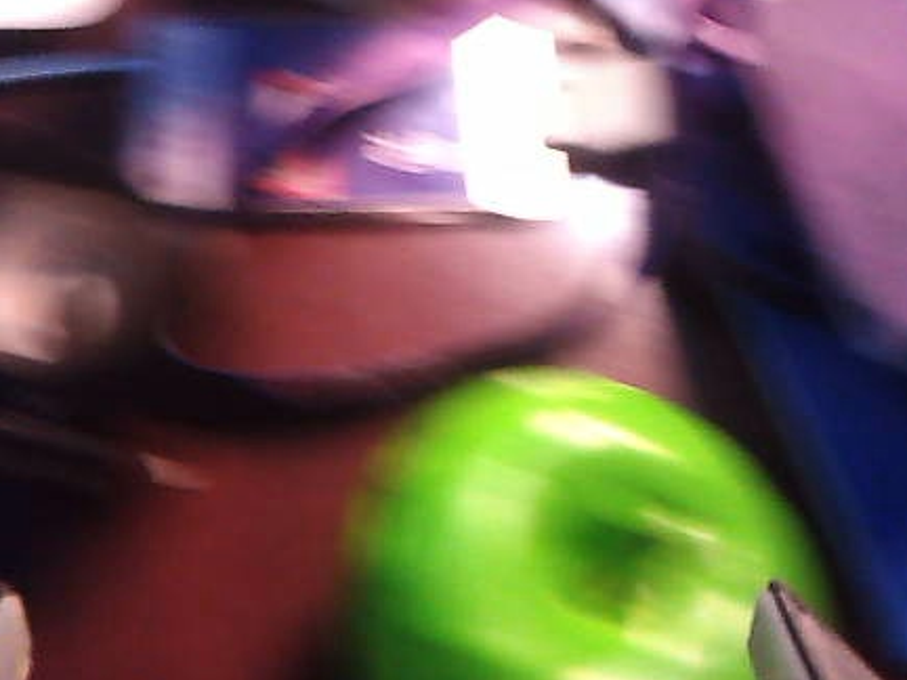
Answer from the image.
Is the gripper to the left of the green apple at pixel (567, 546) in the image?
Yep
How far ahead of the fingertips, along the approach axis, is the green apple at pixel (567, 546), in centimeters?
4.4 cm
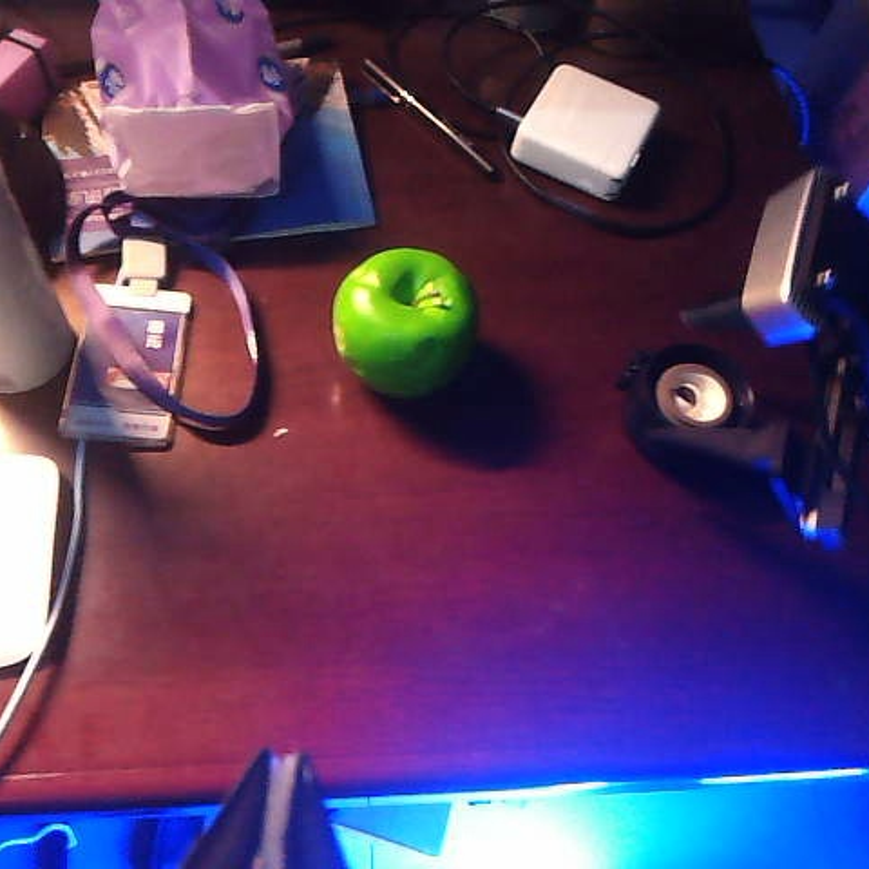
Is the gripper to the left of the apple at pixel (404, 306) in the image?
Yep
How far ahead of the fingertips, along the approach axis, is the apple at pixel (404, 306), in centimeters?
34.8 cm
